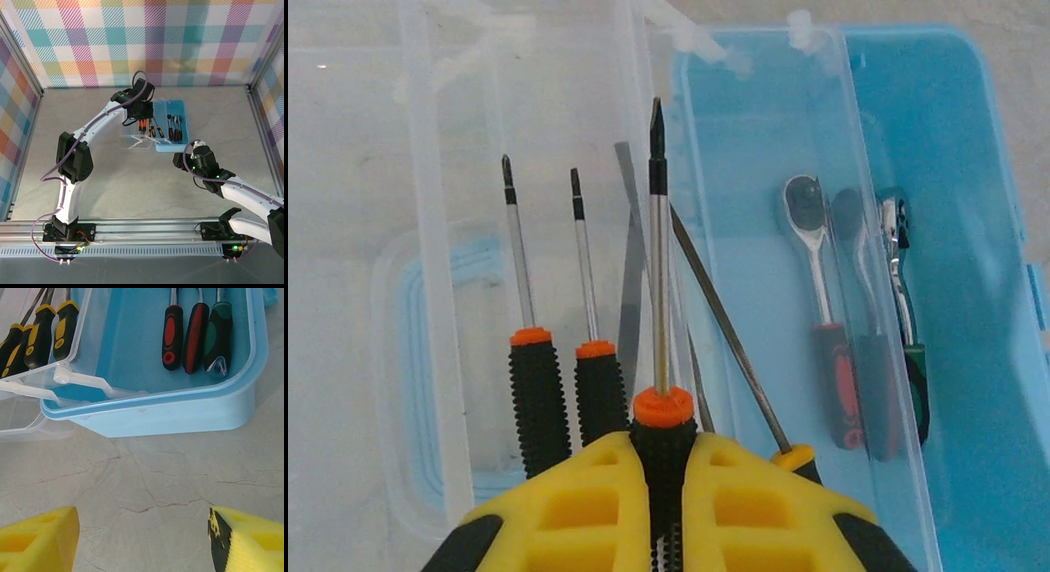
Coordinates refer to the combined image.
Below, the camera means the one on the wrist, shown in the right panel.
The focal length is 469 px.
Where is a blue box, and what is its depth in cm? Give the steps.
Location: (967, 226)
Edge pixels: (913, 305), (1030, 283)
Span in pixels = sqrt((1030 - 913)^2 + (305 - 283)^2) = 119 px
Actual span ≈ 6.2 cm
Distance = focal length * actual span / span in pixels = 469 * 6.2 / 119 = 24.4 cm
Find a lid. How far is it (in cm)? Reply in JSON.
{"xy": [360, 155], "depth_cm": 23.2}
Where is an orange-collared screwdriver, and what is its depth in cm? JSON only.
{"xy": [658, 275], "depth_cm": 8.5}
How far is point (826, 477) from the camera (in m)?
0.25
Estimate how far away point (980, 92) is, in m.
0.22
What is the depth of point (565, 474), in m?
0.07
